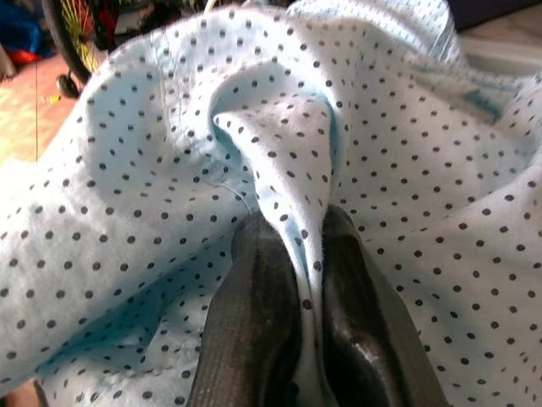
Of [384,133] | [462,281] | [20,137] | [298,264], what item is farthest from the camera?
[20,137]

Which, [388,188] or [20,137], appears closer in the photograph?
[388,188]

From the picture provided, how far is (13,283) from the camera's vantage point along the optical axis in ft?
0.253

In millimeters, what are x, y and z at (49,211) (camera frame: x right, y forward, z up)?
(-57, 87, -3)

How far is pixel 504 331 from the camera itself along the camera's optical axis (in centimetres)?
8.4

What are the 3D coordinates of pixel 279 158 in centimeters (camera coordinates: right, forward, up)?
(0.2, 7.7, 0.9)

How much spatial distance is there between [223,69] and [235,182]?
4.1 centimetres

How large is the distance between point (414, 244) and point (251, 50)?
0.255ft

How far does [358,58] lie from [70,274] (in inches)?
4.41

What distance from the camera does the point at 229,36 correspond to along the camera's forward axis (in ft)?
0.368

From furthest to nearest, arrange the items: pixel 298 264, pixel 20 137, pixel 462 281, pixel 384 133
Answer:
pixel 20 137, pixel 384 133, pixel 462 281, pixel 298 264

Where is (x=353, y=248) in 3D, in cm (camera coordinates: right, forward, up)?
(1.5, 6.3, -0.9)

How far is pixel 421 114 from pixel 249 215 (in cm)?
7.7

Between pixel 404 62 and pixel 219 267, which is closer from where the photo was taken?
pixel 219 267

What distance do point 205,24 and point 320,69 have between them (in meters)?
0.046

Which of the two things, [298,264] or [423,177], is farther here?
[423,177]

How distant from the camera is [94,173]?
0.296ft

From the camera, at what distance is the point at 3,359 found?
8.1cm

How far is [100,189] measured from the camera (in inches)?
3.50

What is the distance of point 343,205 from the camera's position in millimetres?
104

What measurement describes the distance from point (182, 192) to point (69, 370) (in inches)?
2.00

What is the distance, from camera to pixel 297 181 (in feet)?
0.236

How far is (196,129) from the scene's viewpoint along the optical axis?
0.345 feet
